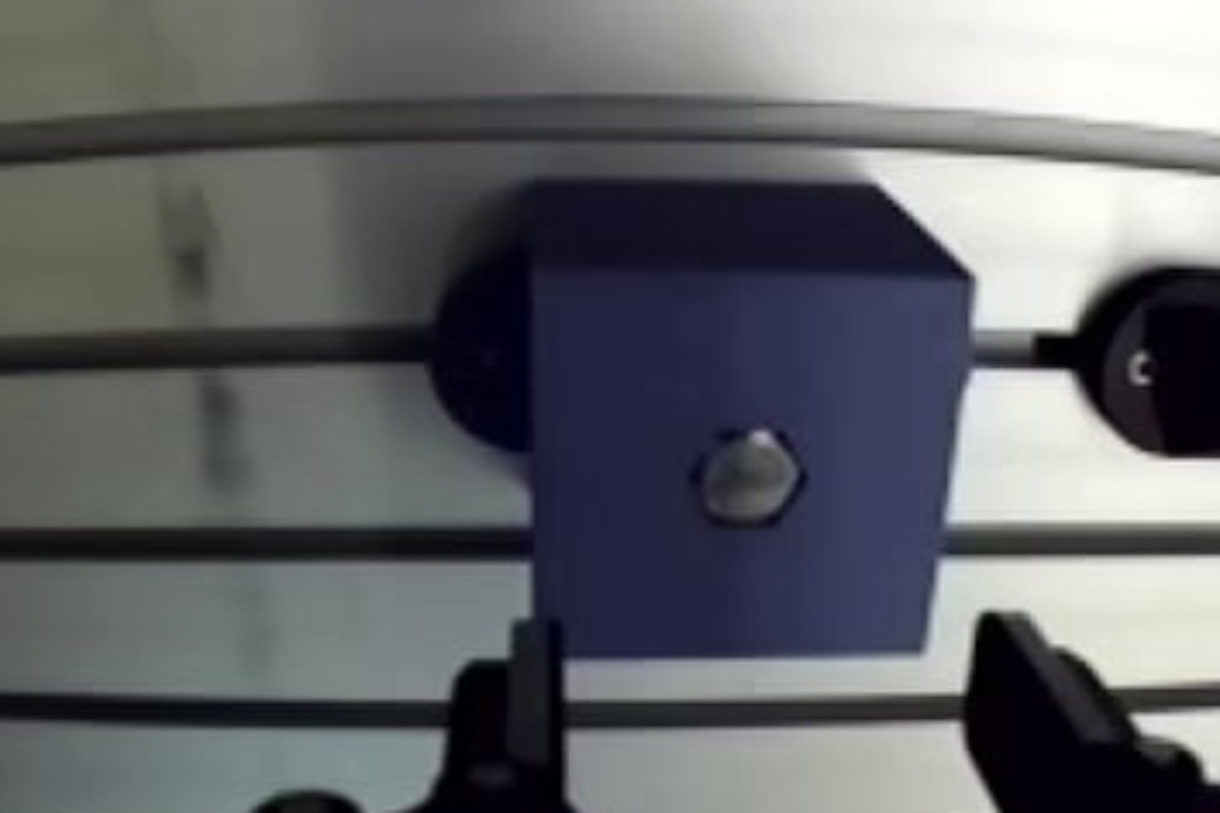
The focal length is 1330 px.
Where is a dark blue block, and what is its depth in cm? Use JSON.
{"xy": [746, 301], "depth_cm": 21.2}
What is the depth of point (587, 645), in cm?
24.2
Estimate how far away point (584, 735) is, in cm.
34.0
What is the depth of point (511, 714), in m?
0.147
